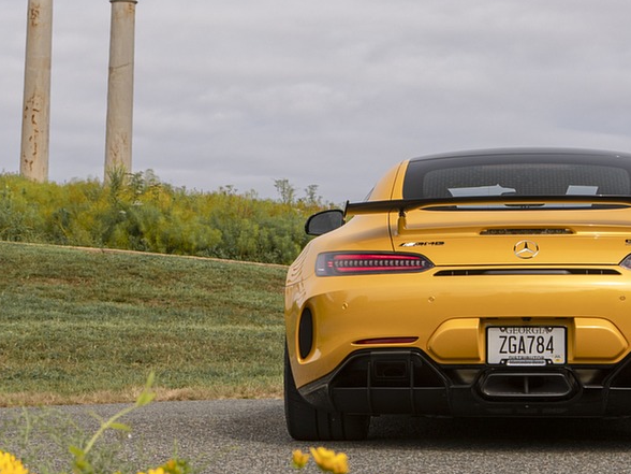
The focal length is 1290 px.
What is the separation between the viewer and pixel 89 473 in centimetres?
257

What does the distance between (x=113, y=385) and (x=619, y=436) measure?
520cm

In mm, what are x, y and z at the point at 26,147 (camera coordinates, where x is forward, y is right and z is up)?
(35079, -7721, 2380)

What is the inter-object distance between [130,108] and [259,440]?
3005cm

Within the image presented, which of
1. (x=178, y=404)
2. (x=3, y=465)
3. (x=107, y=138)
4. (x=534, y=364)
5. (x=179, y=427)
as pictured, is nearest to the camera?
(x=3, y=465)

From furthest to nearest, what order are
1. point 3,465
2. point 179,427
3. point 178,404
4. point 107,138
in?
point 107,138
point 178,404
point 179,427
point 3,465

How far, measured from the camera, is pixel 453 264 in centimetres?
549

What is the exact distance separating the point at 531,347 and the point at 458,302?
37cm

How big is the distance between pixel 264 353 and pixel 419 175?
7.65m

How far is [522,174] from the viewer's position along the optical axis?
6.64 metres

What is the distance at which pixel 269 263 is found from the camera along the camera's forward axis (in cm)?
2543

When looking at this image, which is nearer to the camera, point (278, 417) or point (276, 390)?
point (278, 417)

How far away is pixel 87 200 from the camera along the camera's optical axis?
27.8 m

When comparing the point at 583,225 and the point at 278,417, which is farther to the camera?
the point at 278,417

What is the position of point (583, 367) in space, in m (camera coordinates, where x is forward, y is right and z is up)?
(5.44, 1.14, -0.55)

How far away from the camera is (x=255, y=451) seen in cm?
587

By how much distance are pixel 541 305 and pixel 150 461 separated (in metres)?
1.73

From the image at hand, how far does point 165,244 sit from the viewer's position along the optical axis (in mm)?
25790

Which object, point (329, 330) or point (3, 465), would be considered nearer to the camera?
point (3, 465)

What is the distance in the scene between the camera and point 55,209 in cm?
2697

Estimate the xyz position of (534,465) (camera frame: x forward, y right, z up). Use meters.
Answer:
(5.43, 0.93, -0.97)

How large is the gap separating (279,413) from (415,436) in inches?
61.3

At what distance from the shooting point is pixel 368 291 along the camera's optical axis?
5.54 metres
